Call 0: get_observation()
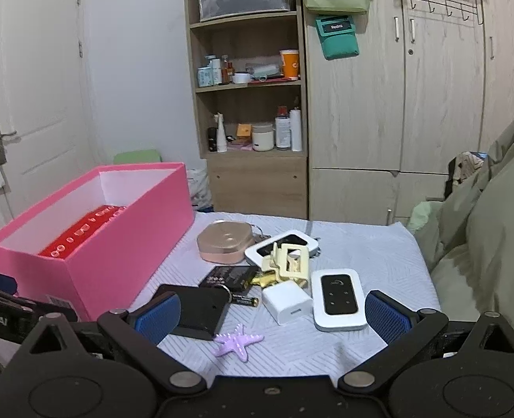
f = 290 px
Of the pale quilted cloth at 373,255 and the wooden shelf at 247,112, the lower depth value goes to the pale quilted cloth.
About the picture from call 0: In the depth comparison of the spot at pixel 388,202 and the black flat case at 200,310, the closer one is the black flat case at 200,310.
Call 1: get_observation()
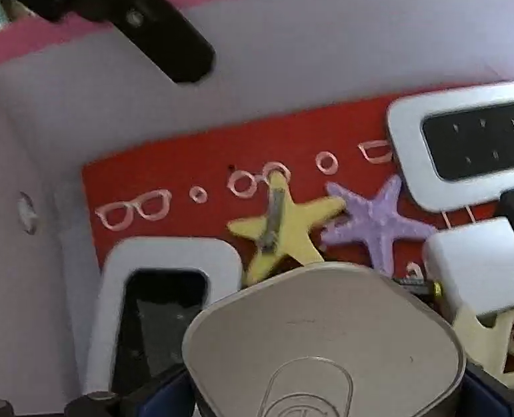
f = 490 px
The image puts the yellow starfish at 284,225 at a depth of 8.1in.
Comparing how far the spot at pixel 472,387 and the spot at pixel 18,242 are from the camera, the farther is the spot at pixel 18,242.
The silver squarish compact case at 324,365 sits 4.5in from the camera.
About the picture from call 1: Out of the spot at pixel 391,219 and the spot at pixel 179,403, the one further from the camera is the spot at pixel 391,219.
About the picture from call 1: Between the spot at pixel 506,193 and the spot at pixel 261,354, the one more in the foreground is the spot at pixel 261,354.
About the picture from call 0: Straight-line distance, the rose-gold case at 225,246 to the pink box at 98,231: 6.9in.
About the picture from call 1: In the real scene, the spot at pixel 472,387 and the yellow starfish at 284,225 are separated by 4.6in, point to point.
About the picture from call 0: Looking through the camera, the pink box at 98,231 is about 11.5in away.
